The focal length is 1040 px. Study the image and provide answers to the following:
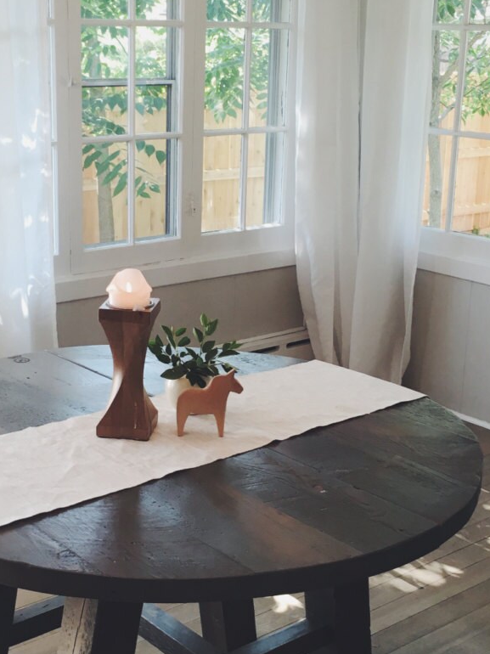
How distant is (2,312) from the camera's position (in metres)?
3.50

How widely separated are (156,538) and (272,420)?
60 cm

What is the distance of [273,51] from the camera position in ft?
14.4

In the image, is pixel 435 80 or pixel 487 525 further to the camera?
pixel 435 80

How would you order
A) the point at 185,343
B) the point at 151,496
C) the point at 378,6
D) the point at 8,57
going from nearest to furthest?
1. the point at 151,496
2. the point at 185,343
3. the point at 8,57
4. the point at 378,6

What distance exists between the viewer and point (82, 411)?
2.29m

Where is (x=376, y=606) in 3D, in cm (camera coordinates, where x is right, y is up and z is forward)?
(38, -80, 302)

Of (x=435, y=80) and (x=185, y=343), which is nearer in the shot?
(x=185, y=343)

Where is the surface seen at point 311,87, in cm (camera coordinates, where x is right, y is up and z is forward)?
(27, 98, 430)

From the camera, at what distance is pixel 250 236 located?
4437 mm

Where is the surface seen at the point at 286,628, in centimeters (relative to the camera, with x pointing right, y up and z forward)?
(10, -70, 243)

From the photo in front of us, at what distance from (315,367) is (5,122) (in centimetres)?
144

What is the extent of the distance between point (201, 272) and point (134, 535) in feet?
8.45

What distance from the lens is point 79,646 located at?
186 cm

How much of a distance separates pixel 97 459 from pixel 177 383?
0.27 m

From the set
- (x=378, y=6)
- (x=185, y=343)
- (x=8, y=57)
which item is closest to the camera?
(x=185, y=343)

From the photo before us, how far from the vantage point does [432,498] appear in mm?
1904

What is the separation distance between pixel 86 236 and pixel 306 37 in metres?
1.24

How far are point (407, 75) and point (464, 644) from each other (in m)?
2.41

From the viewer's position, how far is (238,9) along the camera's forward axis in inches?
164

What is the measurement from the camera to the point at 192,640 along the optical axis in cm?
229

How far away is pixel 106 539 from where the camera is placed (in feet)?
5.64

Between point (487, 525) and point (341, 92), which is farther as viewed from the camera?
point (341, 92)
